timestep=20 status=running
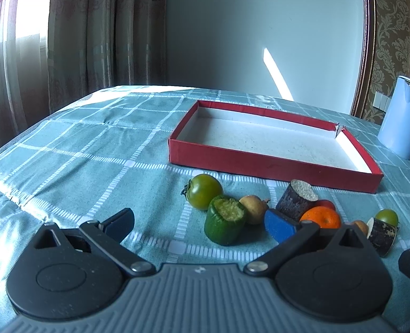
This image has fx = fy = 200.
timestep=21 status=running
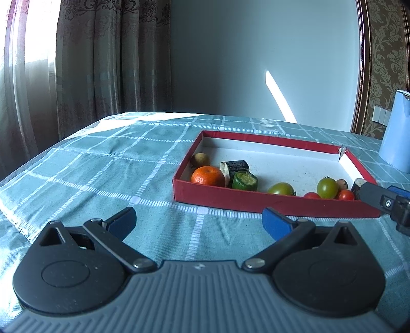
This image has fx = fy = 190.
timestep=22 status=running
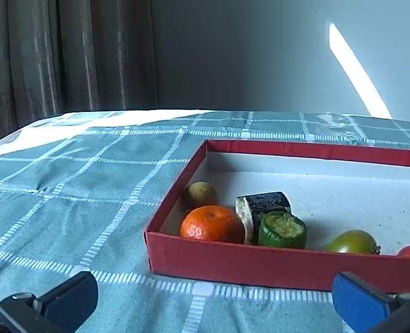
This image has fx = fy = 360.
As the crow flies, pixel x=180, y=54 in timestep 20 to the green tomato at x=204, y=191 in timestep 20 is 1.249m.
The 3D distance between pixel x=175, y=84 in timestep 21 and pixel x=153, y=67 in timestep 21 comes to 0.221m.
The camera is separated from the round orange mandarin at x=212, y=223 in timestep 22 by 0.231m.
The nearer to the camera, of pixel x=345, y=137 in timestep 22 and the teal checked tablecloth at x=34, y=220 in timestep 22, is the teal checked tablecloth at x=34, y=220 in timestep 22.
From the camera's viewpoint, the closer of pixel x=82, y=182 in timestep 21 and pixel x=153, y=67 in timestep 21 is pixel x=82, y=182 in timestep 21.
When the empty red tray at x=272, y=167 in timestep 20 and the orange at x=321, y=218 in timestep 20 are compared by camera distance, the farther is the empty red tray.
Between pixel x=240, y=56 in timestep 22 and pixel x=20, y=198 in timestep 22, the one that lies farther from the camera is pixel x=240, y=56 in timestep 22.
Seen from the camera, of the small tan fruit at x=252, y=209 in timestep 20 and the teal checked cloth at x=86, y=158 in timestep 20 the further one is the teal checked cloth.
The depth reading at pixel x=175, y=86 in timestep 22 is 1.343m.
